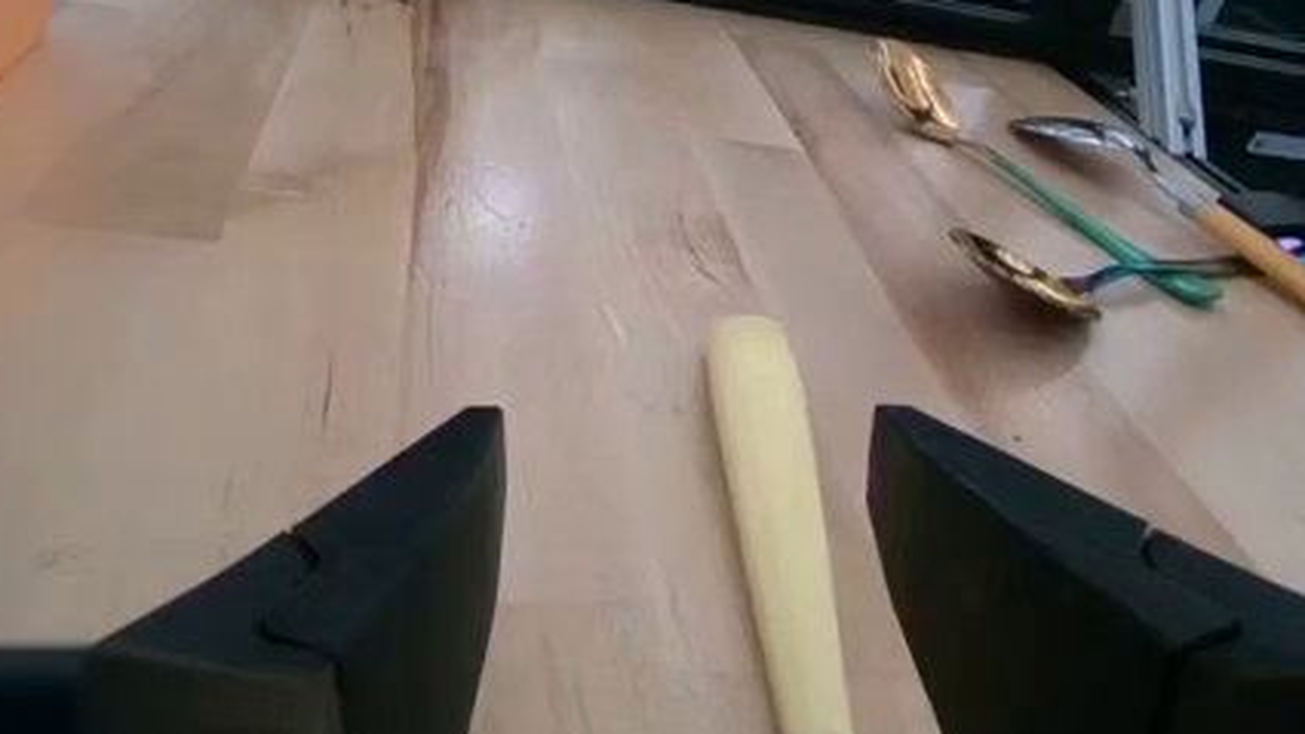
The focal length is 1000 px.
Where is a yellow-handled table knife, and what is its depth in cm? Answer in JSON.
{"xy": [772, 538], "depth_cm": 18.0}
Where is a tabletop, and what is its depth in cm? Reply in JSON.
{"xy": [379, 185], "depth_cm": 27.7}
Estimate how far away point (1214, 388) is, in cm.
27.4
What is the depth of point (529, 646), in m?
0.160
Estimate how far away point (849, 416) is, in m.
0.230
